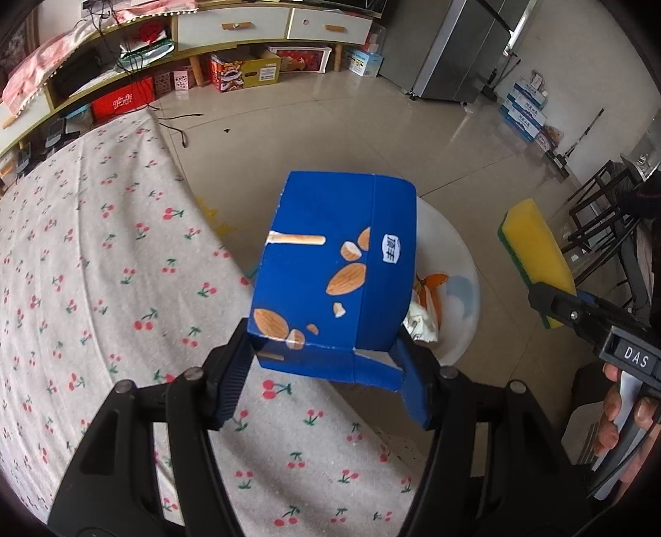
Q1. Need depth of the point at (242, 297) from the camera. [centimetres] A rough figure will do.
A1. 16

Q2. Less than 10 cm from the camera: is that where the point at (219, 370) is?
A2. Yep

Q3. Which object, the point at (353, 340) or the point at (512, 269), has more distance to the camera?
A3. point at (512, 269)

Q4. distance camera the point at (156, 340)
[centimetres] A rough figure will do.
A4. 13

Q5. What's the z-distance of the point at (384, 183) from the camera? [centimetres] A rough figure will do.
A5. 12

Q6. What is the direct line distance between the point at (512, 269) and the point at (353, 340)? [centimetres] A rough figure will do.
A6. 89

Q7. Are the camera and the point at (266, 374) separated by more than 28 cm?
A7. Nope

